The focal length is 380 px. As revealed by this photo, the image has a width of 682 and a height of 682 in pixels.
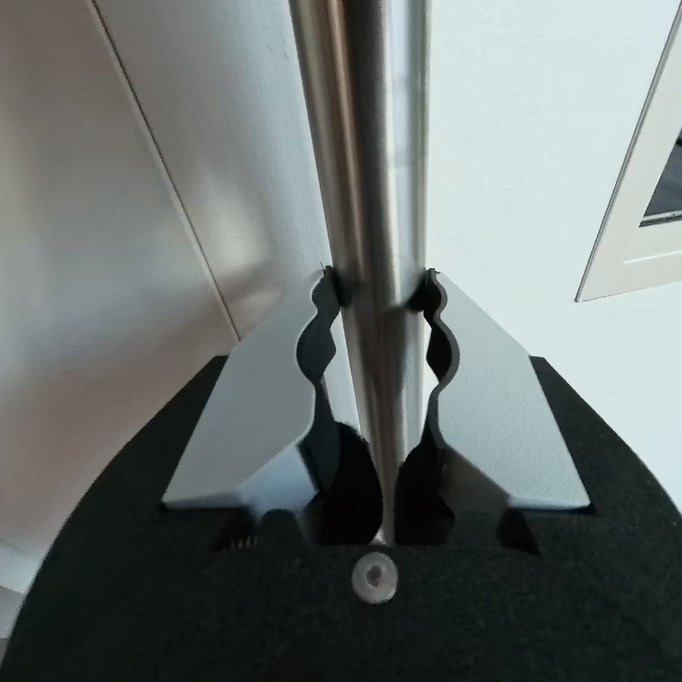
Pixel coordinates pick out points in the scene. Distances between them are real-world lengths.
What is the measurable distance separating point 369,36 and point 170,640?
108 mm

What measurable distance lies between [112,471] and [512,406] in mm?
77

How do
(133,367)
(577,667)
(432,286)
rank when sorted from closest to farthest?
(577,667)
(432,286)
(133,367)

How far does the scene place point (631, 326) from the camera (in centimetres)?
25.1

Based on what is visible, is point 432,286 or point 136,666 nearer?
point 136,666

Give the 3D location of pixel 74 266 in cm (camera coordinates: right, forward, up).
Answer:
(-11.0, 16.9, 3.3)

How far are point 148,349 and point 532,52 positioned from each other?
218mm

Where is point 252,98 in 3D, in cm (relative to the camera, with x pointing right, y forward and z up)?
(-3.1, 13.4, 8.8)

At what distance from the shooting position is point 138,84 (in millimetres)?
128

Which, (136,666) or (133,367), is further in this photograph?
(133,367)

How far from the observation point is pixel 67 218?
0.155 metres

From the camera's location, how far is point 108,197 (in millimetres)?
152

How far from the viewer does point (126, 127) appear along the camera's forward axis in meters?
0.137

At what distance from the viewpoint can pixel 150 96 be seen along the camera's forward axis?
0.131 meters

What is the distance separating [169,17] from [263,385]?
4.72 inches

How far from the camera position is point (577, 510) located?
0.060m

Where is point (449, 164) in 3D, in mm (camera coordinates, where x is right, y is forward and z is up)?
(49, 157, 79)

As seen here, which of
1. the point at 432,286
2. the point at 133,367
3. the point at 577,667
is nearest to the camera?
the point at 577,667

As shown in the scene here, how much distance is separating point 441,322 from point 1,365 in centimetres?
20.7

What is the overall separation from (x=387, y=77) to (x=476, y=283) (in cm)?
14.3

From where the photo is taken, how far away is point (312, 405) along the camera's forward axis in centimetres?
8.2

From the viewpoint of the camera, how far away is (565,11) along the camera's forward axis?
4.84 inches

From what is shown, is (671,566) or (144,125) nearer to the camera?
(671,566)
